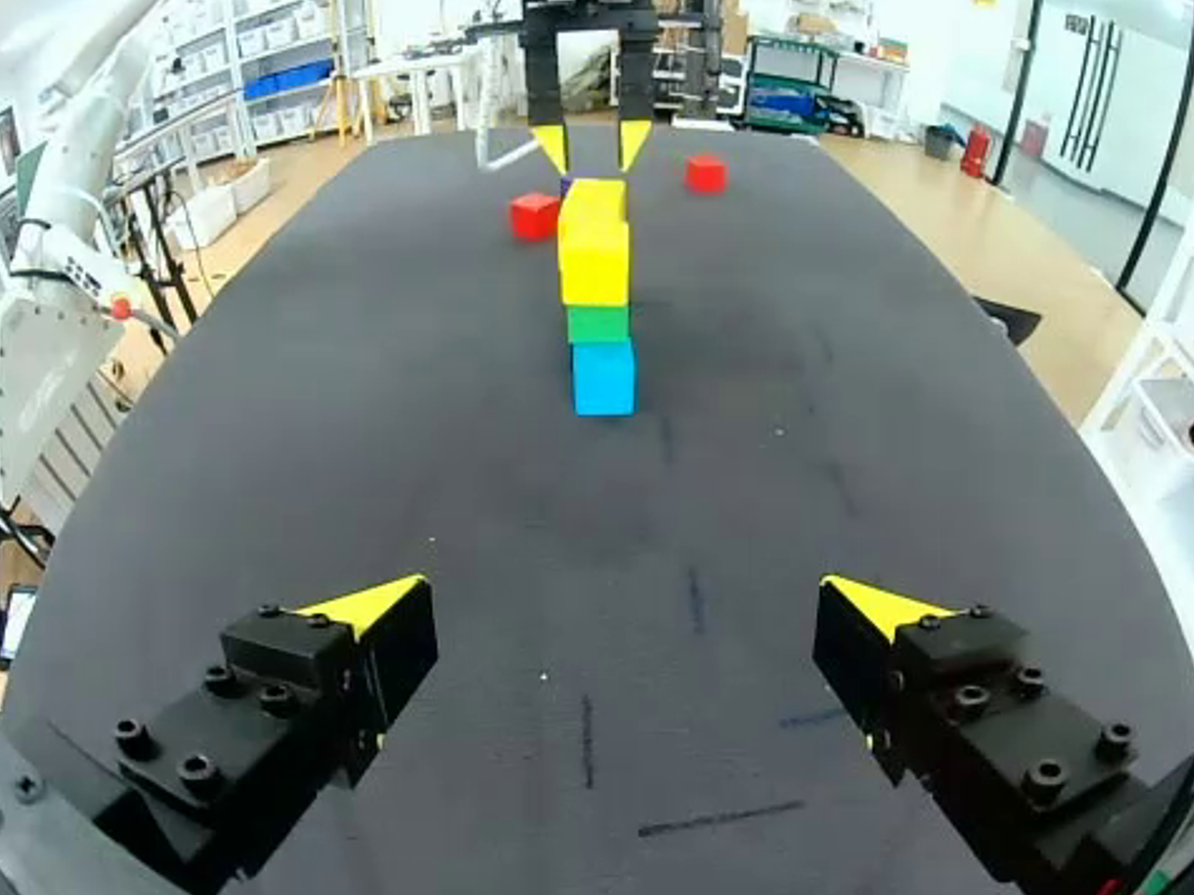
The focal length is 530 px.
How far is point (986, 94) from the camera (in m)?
3.328
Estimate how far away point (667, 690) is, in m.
0.173
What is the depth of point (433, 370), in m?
0.296
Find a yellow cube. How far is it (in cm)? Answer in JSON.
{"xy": [591, 247], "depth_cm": 22.9}
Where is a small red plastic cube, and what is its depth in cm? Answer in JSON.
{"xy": [536, 209], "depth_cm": 40.6}
